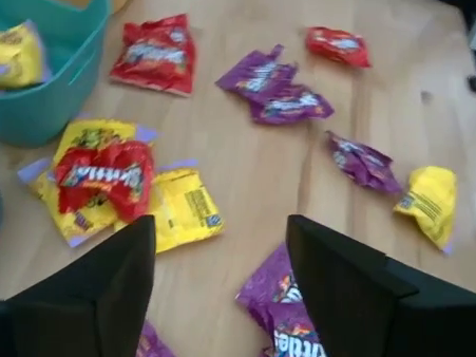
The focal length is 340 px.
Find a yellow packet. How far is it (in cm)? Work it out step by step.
Position in the image: (427, 202)
Endpoints: (396, 205), (453, 210)
Size in the image = √((453 - 396)² + (210 - 205)²) = 57 px
Actual size ≈ 5.1 cm
Depth = focal length · actual size / size in the image = 340 · 5.1 / 57 = 30.4 cm
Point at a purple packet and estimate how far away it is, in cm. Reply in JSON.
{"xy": [364, 164], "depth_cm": 32.7}
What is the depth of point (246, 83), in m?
0.37
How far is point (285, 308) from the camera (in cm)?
24.6
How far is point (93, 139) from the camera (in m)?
0.28
